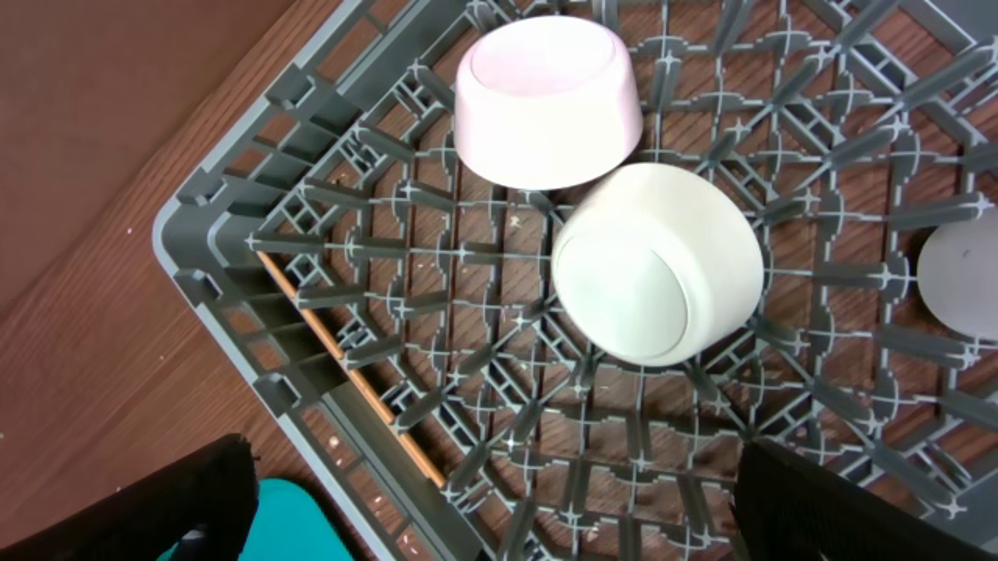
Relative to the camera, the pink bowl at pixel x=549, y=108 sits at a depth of 26.4 cm.
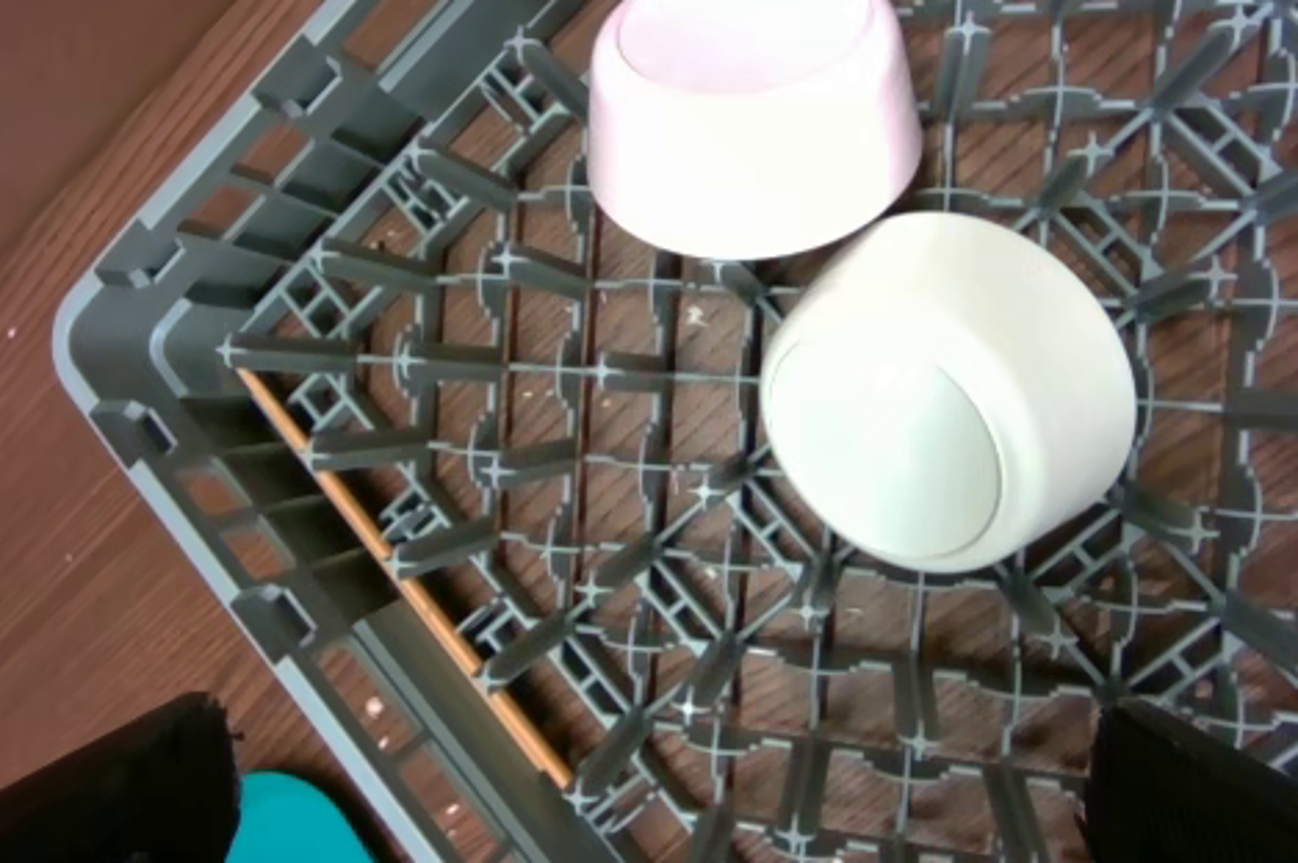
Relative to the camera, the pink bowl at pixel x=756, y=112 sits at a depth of 26.4 cm.
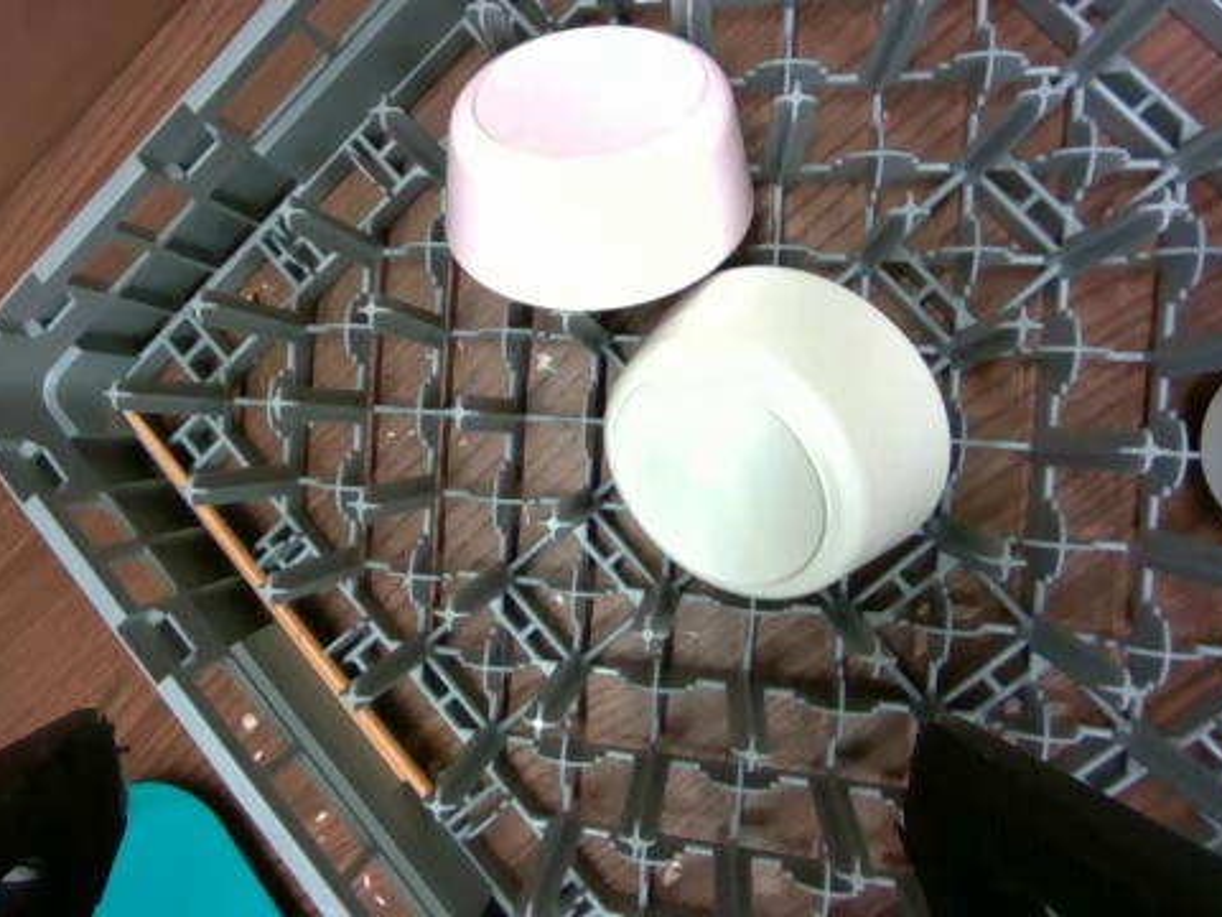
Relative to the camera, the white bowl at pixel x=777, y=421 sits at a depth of 24.9 cm.
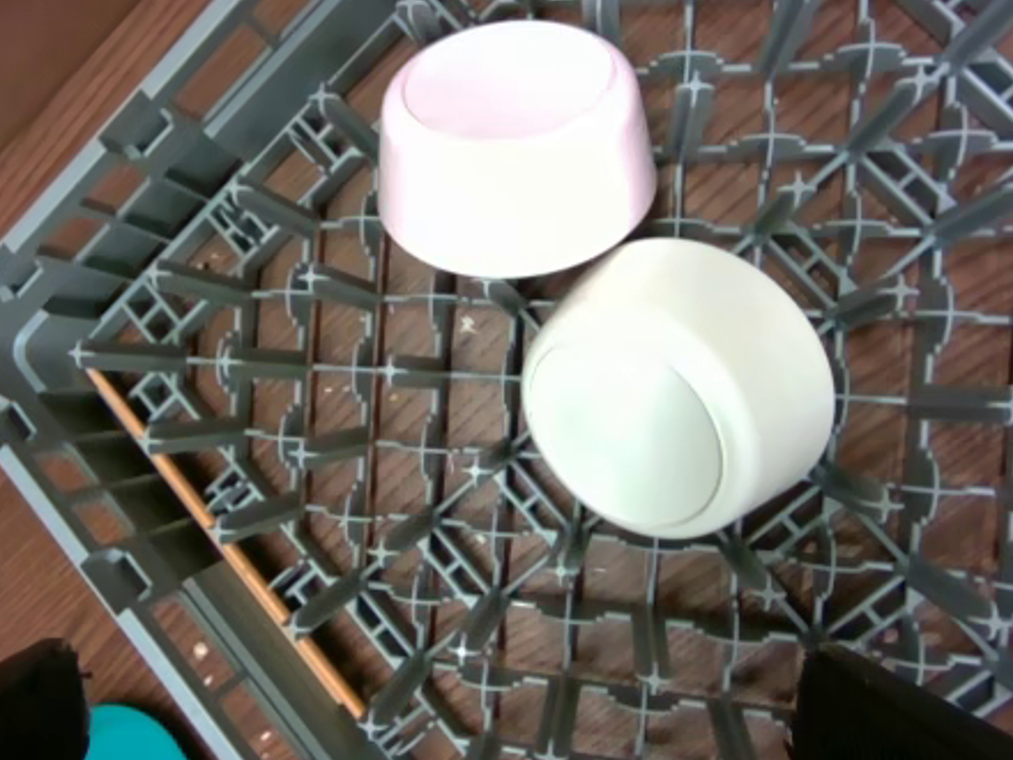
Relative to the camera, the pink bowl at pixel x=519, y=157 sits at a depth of 26.4 cm.
